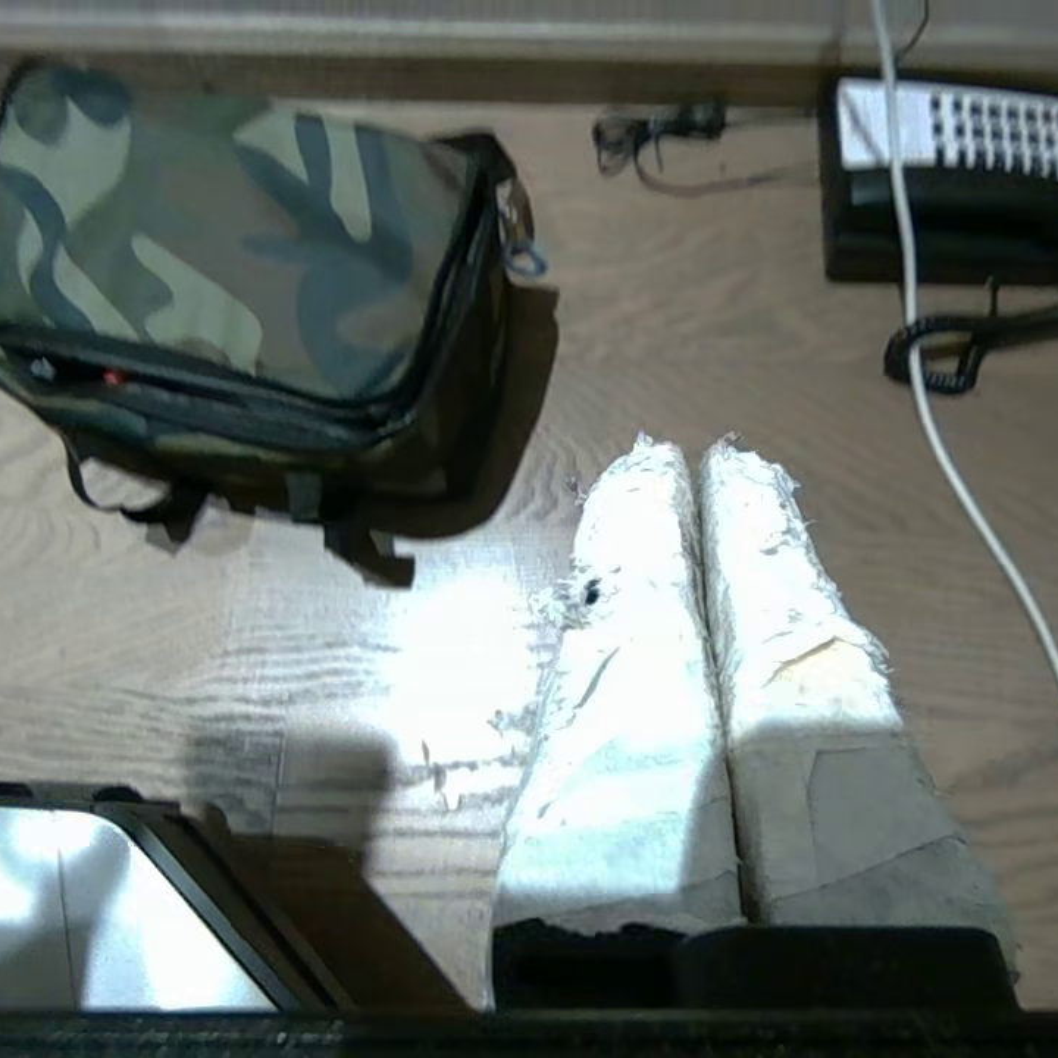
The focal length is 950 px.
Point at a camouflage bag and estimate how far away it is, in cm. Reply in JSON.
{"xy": [231, 284], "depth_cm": 55.9}
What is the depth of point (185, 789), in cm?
65.0
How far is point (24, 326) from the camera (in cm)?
57.1
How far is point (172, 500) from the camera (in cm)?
69.4
